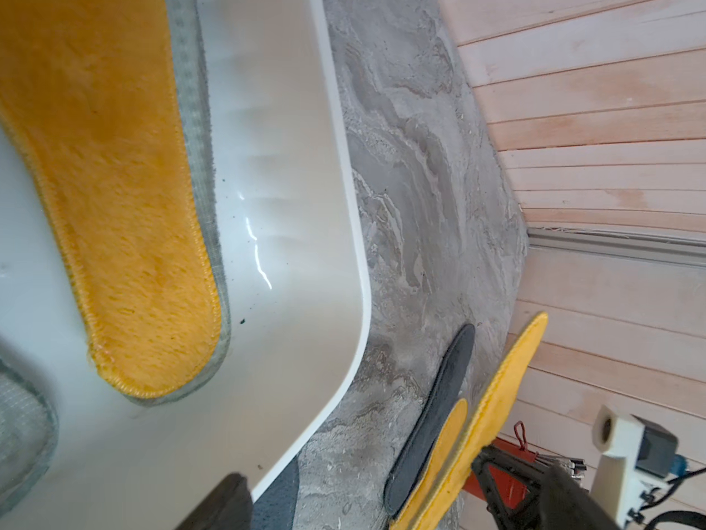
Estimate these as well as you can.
How far do the arm's fingertips sit from the insole @ (41,9) in inches? Approximately 6.9 inches.
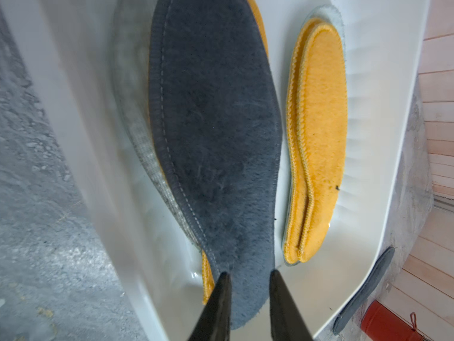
How far do the arm's fingertips sit from the dark grey fuzzy insole @ (212,96) in inches? Approximately 3.5 inches.
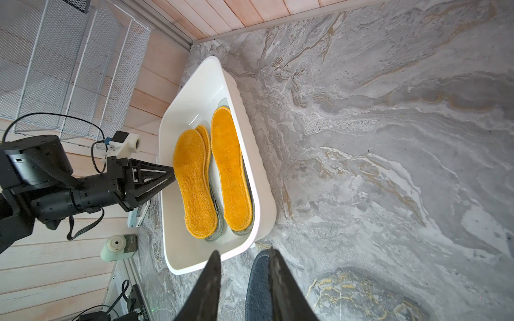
How far do the arm's fingertips sit from the yellow insole @ (227,154) in inches? Approximately 10.0 inches.
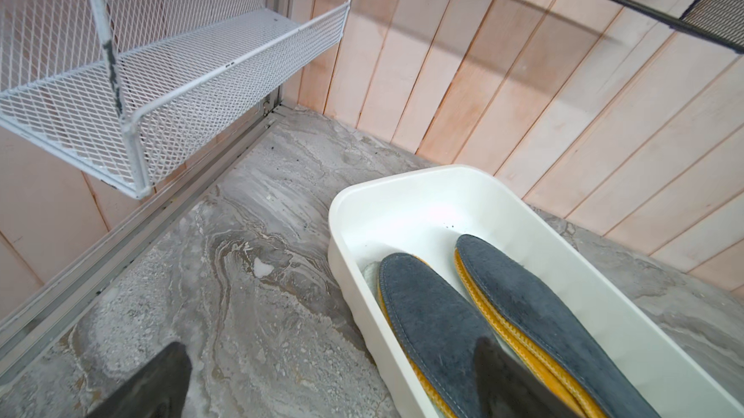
How far do the arm's fingertips sit from the white storage box @ (410,212) in inches? Approximately 10.3 inches.
